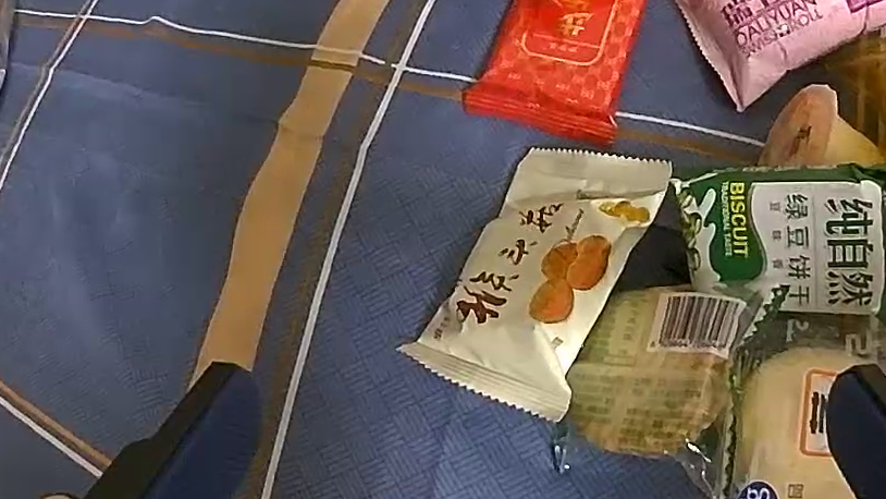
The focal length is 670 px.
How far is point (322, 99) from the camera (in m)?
0.27
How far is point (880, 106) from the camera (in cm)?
20.2
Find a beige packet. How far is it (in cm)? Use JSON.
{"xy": [533, 287], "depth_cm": 19.5}
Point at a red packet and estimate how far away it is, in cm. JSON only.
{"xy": [557, 61], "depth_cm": 25.6}
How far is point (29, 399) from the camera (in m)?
0.23
